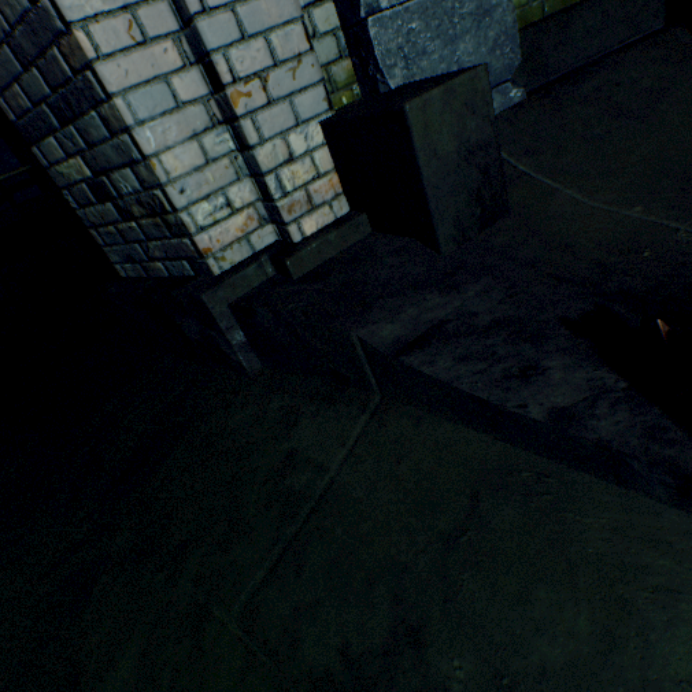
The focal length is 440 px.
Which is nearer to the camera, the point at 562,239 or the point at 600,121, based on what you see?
the point at 562,239

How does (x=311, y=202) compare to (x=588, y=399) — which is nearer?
(x=588, y=399)

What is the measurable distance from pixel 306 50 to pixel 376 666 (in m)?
1.77

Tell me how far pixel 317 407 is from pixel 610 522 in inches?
35.4

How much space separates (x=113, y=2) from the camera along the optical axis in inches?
52.0

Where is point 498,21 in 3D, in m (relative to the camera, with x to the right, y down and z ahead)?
(0.60, -1.27, 1.73)

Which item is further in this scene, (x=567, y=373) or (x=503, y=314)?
(x=503, y=314)

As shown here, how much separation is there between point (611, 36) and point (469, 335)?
1893mm

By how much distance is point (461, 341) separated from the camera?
3.90 feet

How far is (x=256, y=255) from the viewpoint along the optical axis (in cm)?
173

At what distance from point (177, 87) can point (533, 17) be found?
163 cm

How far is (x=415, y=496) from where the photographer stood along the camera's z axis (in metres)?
1.09

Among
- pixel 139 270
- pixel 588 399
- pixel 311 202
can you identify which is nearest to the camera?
pixel 588 399

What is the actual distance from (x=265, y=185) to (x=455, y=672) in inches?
59.6

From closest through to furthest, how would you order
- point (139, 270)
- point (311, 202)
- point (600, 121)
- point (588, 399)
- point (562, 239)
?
point (588, 399) → point (562, 239) → point (311, 202) → point (600, 121) → point (139, 270)

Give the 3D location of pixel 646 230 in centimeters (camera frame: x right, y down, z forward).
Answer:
(93, -35, 134)

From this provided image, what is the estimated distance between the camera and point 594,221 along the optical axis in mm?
1442

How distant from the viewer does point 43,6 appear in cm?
131

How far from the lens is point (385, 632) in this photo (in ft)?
2.93

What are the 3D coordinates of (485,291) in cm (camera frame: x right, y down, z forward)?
(42, -16, 132)

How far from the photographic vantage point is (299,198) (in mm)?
1645

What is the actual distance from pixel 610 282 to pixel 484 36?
1.17 metres

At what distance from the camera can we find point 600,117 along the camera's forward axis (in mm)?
1807
